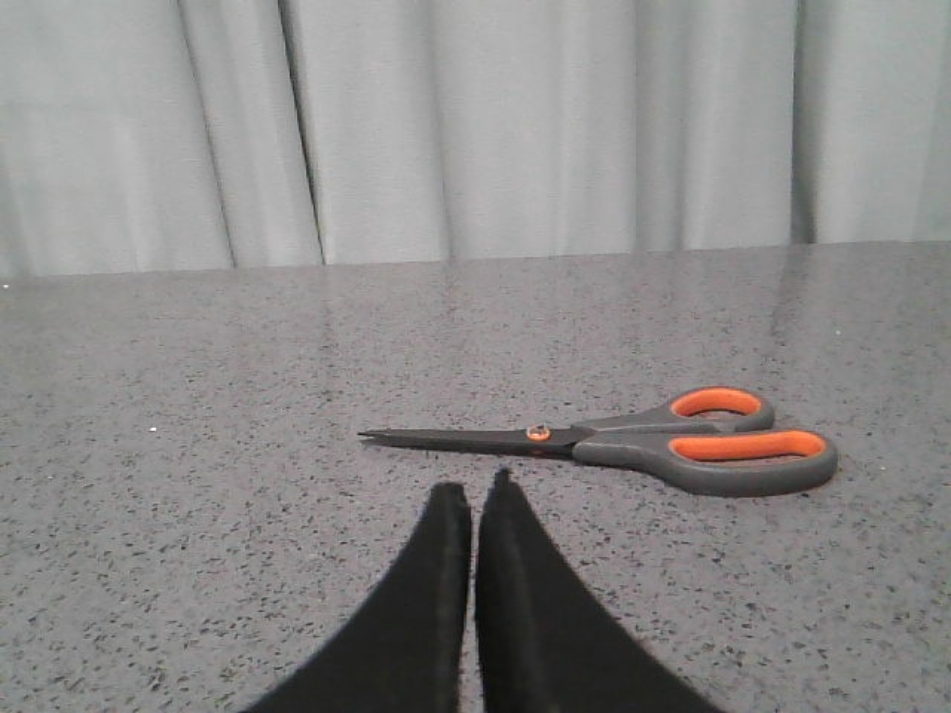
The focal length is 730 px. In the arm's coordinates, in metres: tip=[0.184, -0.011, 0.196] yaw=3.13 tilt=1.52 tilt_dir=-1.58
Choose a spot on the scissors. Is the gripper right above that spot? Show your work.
Scissors: at (624, 441)
Going straight down, the gripper lands: below the picture
Offset right in the picture ≈ 0.065 m
Offset up in the picture ≈ 0.170 m
Picture right, in the arm's axes = (cos(yaw), sin(yaw)) = (cos(3.13), sin(3.13)) = (-1.000, 0.012)
Picture up, in the arm's axes = (-sin(yaw), cos(yaw)) = (-0.012, -1.000)
Move = offset right * picture right + offset up * picture up = 0.065 * (-1.000, 0.012) + 0.170 * (-0.012, -1.000) = (-0.067, -0.169) m
New position = tip + move = (0.184, -0.011) + (-0.067, -0.169) = (0.117, -0.180) m
Length of the move = sqrt((-0.067)^2 + (-0.169)^2) = 0.182 m
Lined up (within 0.02 m)? 0.182 >= 0.02, so no
